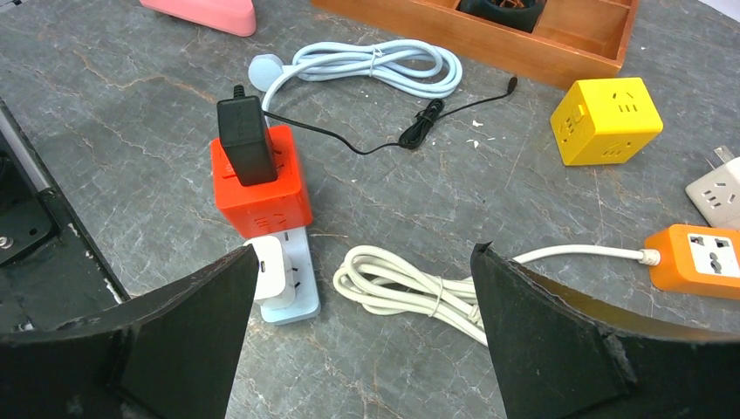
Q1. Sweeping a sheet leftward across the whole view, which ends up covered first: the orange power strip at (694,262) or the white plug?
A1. the orange power strip

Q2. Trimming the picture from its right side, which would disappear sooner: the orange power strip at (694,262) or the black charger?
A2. the orange power strip

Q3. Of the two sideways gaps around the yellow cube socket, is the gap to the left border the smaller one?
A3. no

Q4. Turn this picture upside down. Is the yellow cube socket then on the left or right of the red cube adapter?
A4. left

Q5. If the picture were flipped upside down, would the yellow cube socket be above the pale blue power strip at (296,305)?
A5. no

